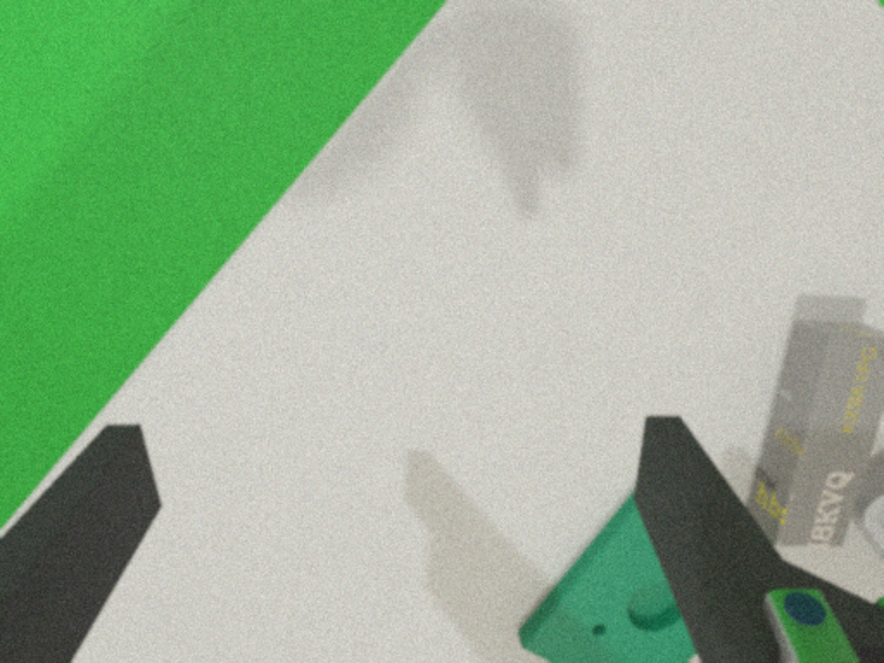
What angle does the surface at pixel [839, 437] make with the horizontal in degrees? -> About 0°.
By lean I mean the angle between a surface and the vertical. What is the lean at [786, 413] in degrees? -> About 0°.
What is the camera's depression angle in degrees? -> About 72°.
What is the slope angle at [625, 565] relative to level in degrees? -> About 0°.
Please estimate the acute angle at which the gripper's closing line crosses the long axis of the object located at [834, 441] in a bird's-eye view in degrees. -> About 84°.
